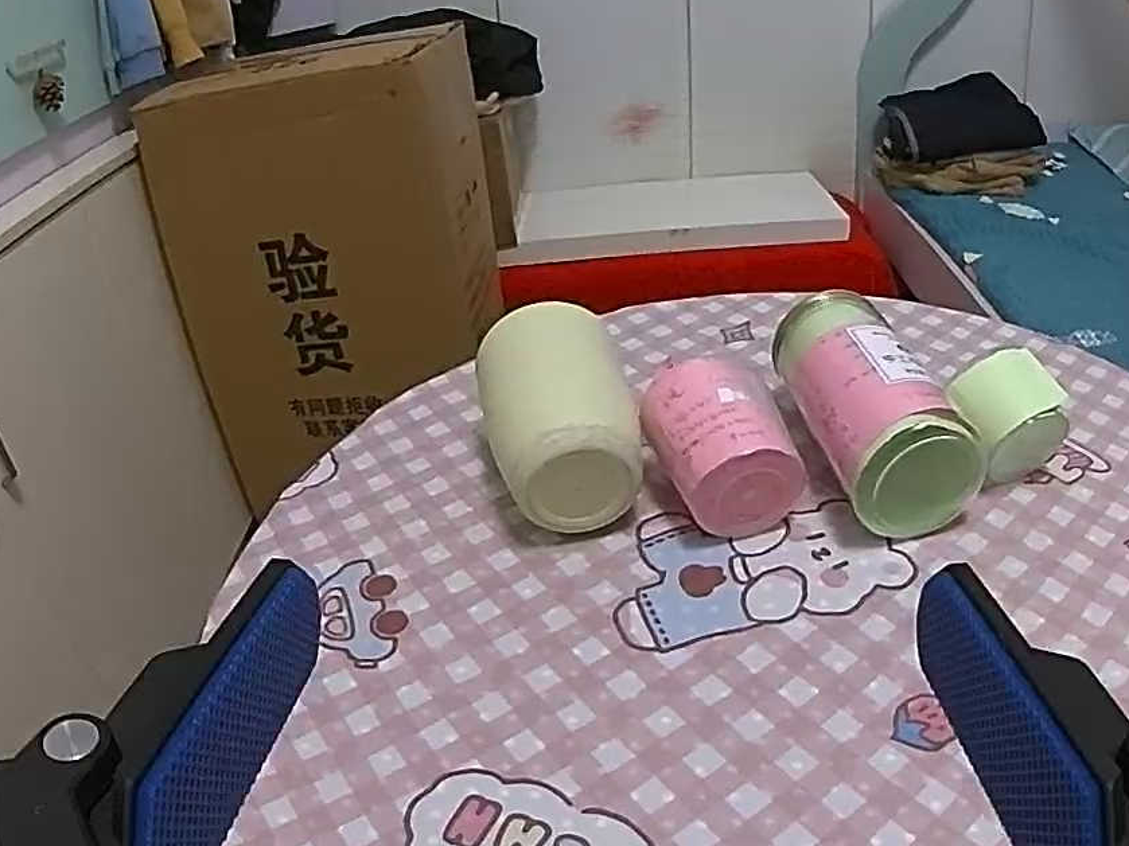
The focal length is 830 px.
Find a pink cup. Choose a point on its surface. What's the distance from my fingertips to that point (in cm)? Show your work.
Where the fingertips would meet: at (618, 561), depth ≈ 13.1 cm
Pink cup: at (711, 417), depth ≈ 37.4 cm
Ahead = object depth - fingertip depth = 37.4 - 13.1 = 24.3 cm
Right of the fingertips ≈ 4.1 cm
Down from the fingertips ≈ -0.2 cm
Straight-line distance = √(ahead² + right² + down²) = √(24.3² + 4.1² + (-0.2)²) = 24.6 cm
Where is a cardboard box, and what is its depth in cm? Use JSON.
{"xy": [315, 186], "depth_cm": 103.6}
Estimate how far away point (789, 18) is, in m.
1.631
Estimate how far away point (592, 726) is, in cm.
29.5
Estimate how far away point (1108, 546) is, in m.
0.343
